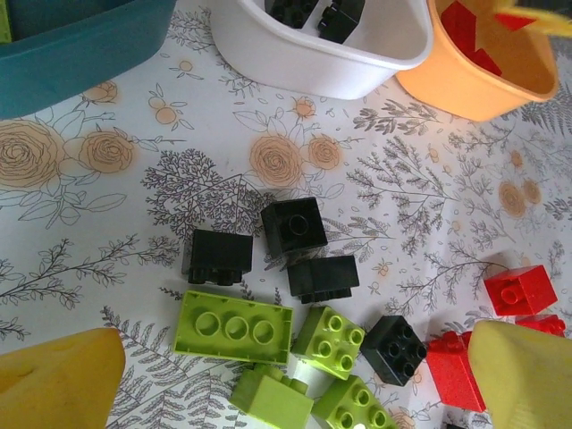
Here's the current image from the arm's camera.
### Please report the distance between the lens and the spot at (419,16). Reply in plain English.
Depth: 262 mm.

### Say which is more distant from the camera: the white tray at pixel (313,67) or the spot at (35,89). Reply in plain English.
My answer is the white tray at pixel (313,67).

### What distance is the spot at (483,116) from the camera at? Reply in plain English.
About 340 mm.

